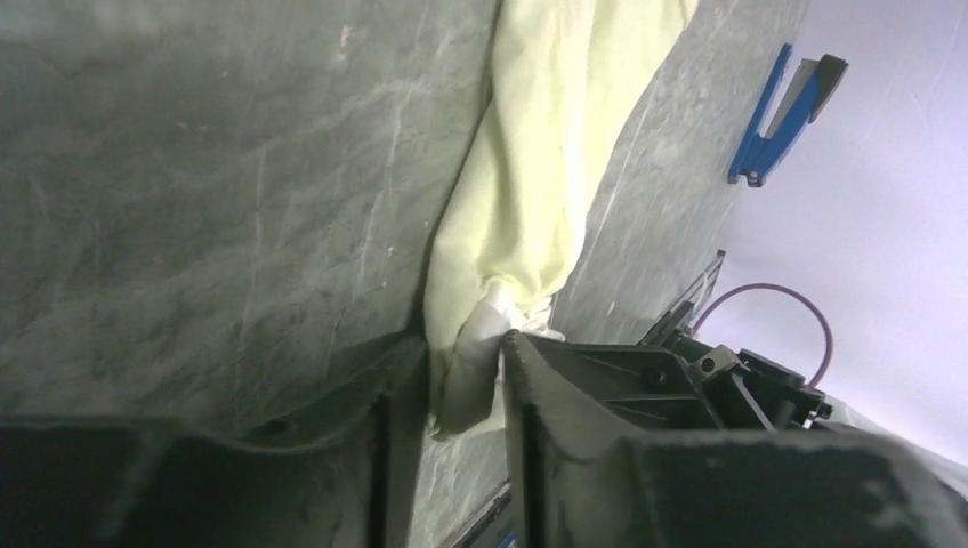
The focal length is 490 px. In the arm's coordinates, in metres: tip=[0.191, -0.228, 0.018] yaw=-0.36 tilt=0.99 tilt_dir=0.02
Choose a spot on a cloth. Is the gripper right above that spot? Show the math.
Cloth: pixel (579, 51)
Where the gripper would land: (462, 334)
Gap right in the picture: about 0.046 m
Gap up in the picture: about 0.075 m
Picture right, in the arm's axes = (cos(yaw), sin(yaw)) = (cos(-0.36), sin(-0.36)) = (0.936, -0.352)
Picture up, in the arm's axes = (-sin(yaw), cos(yaw)) = (0.352, 0.936)
Move = gap right * picture right + gap up * picture up = 0.046 * (0.936, -0.352) + 0.075 * (0.352, 0.936) = (0.069, 0.054) m
Target = tip + move = (0.191, -0.228) + (0.069, 0.054) = (0.260, -0.174) m
Length of the move = sqrt(0.069^2 + 0.054^2) = 0.088 m
Lined up (within 0.02 m)? 0.088 >= 0.02, so no
